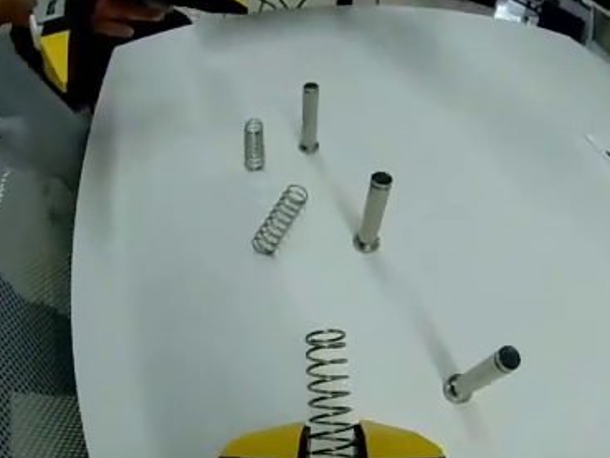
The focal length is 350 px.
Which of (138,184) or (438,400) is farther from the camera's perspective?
(138,184)

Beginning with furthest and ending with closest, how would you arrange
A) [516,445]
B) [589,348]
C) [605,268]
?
[605,268] → [589,348] → [516,445]

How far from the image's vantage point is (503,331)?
0.600ft

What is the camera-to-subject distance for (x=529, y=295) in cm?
19.9

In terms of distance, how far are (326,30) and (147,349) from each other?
18.96 inches

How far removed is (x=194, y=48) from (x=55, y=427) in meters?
0.47

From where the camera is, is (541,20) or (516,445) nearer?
(516,445)

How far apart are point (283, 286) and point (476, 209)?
15.7 cm

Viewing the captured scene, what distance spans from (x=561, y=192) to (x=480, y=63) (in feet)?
0.89

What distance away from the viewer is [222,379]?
168mm

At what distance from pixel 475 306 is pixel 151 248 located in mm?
212

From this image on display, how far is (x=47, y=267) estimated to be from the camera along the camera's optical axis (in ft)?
0.72

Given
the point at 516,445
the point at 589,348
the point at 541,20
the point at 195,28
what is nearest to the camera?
the point at 516,445

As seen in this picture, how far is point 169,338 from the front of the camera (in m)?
0.18

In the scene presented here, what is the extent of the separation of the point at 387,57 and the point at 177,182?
1.033 ft

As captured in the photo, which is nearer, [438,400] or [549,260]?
[438,400]

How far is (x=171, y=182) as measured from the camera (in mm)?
259

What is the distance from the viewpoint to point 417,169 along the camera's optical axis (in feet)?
0.88

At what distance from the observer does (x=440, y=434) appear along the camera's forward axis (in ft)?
0.48

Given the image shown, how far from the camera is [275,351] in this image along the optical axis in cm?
17.8

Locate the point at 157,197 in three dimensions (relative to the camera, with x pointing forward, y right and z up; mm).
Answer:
(249, -111, 26)

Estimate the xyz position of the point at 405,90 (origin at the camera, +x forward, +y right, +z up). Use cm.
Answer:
(35.3, 10.7, 15.4)

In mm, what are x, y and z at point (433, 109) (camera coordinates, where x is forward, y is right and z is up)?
(331, 130, 126)
